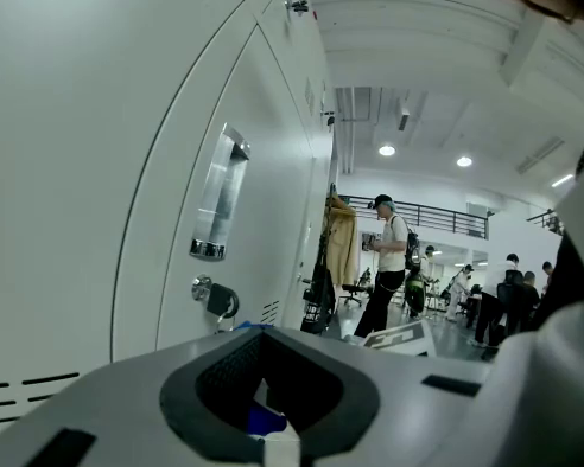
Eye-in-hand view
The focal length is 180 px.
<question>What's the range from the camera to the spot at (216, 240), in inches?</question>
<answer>~5.2 inches</answer>
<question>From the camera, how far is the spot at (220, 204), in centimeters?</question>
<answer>~13.2 centimeters</answer>
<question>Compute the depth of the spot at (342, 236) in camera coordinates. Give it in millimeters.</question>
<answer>~1617 millimeters</answer>
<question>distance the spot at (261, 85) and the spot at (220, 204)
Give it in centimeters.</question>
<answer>~14.3 centimeters</answer>
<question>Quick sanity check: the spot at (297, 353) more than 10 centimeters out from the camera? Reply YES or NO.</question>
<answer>NO</answer>
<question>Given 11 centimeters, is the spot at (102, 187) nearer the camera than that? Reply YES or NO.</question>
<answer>YES</answer>
